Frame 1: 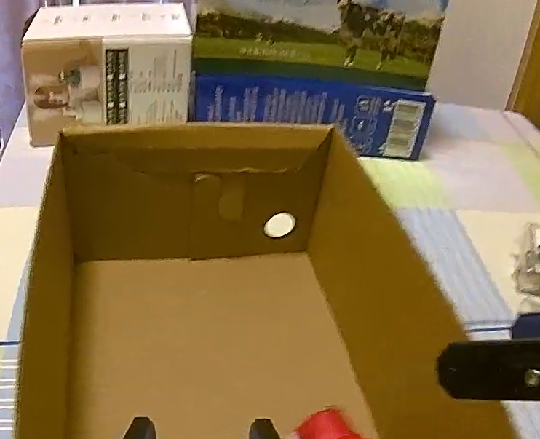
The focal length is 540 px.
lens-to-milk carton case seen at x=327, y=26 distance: 54.3cm
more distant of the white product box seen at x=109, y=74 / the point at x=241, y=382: the white product box seen at x=109, y=74
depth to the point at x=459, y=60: 94.6cm
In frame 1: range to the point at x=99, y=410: 32.9cm
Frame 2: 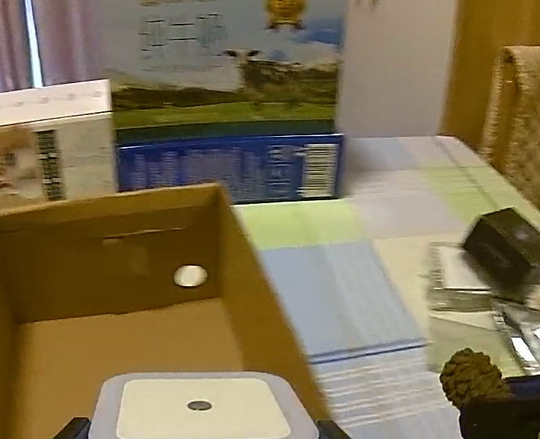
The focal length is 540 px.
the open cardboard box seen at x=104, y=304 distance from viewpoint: 49.3cm
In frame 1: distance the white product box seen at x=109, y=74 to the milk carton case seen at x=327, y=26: 23.1cm
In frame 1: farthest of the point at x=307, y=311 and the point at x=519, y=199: the point at x=519, y=199
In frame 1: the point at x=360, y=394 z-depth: 36.3cm
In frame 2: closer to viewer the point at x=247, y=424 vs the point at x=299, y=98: the point at x=247, y=424
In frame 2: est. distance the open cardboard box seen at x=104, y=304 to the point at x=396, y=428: 29.2cm
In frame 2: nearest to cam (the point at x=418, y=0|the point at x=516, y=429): the point at x=516, y=429
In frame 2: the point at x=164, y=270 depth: 49.2cm
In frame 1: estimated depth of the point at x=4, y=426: 31.0cm
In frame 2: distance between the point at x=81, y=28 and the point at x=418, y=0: 95.7cm
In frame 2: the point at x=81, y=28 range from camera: 142.3cm
